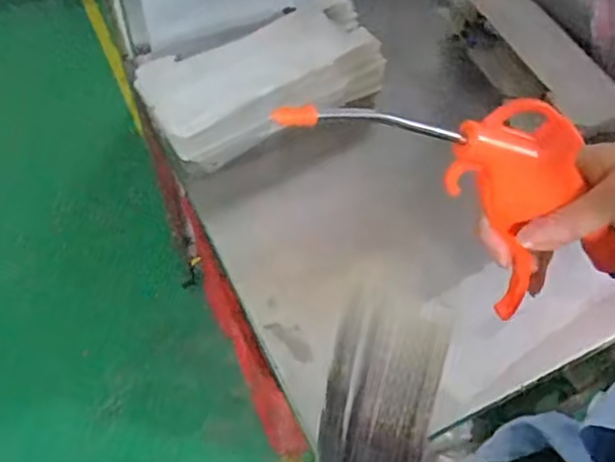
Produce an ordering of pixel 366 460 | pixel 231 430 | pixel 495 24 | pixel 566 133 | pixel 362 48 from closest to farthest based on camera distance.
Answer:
pixel 366 460
pixel 566 133
pixel 362 48
pixel 495 24
pixel 231 430

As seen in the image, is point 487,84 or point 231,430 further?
point 231,430

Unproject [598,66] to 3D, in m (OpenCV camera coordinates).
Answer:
(0.454, -0.257, 0.968)

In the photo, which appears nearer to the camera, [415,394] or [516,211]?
[415,394]

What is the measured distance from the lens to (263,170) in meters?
0.943

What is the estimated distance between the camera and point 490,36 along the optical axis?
40.12 inches

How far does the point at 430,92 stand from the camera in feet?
3.452

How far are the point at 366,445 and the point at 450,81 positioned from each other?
0.863 m

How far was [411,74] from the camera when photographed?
1.052 metres

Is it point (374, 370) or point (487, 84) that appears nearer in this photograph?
point (374, 370)

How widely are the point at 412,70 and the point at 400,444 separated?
2.821ft

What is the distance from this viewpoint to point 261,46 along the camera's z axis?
0.849 metres

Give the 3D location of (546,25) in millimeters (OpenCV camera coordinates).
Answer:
(390, -335, 1013)

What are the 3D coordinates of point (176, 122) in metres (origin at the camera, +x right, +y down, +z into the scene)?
(-0.161, -0.134, 0.771)

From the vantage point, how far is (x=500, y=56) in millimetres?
1014

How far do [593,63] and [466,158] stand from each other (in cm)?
78.1

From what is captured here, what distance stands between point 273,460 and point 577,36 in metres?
0.989

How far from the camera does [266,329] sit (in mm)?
729

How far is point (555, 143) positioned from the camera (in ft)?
1.039

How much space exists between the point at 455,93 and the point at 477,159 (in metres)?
0.777

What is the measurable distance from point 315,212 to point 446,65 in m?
0.335

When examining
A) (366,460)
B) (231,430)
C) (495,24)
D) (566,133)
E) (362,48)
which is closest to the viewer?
(366,460)

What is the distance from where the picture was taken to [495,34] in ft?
3.324
